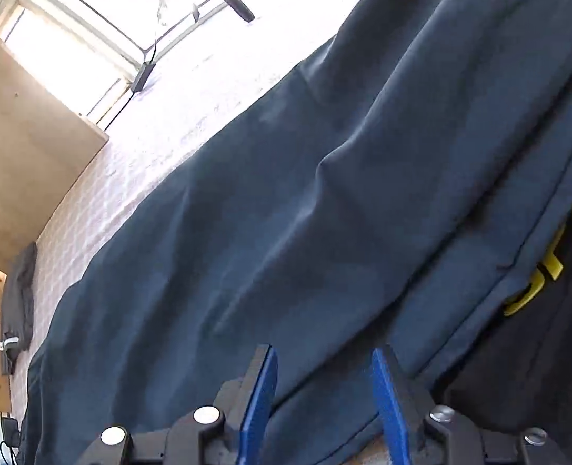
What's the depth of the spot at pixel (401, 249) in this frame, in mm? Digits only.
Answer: 139
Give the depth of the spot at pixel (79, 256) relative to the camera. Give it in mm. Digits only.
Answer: 388
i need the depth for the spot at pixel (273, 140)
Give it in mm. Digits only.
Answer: 204
